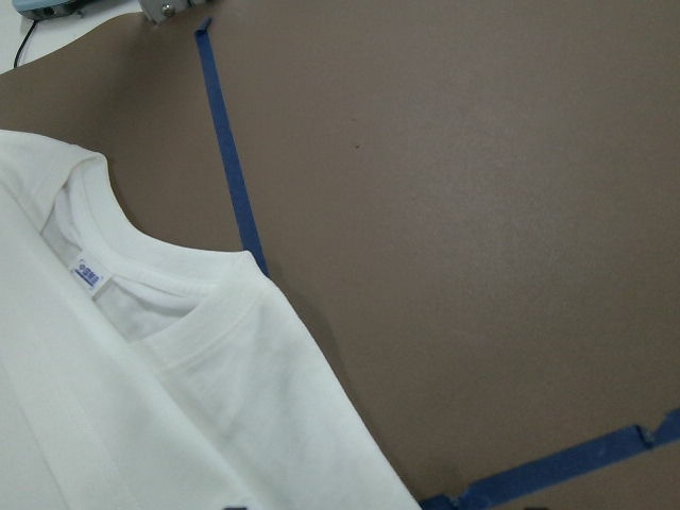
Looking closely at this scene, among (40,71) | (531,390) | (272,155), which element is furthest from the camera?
(40,71)

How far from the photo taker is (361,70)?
31.3 centimetres

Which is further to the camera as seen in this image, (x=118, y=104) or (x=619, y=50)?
(x=118, y=104)

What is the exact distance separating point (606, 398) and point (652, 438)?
0.065 ft

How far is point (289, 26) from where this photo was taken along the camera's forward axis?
0.351 metres

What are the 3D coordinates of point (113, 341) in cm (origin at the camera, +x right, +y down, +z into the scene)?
(-11.9, 4.6, 25.6)

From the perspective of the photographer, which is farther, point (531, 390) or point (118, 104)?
point (118, 104)

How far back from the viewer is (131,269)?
0.911ft

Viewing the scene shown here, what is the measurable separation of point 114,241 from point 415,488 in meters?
0.215

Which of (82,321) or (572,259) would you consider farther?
(82,321)

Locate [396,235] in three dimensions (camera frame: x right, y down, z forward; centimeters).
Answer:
(2.8, -0.9, 25.0)

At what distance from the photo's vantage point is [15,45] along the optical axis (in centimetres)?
63.1

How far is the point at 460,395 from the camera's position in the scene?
20.6 centimetres

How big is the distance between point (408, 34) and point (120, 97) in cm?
20.9

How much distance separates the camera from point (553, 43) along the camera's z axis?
0.289 m

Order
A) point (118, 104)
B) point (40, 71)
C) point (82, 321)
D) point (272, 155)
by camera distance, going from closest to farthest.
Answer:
point (82, 321) < point (272, 155) < point (118, 104) < point (40, 71)

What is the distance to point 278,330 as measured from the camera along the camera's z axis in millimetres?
234

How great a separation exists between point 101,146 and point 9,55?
42.6cm

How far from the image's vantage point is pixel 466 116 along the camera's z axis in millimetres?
277

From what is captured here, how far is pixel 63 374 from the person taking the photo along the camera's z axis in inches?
10.00

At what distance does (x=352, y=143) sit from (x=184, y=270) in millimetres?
119

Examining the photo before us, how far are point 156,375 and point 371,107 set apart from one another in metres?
0.192

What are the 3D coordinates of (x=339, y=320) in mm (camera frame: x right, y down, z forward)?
(-1, 32, 235)
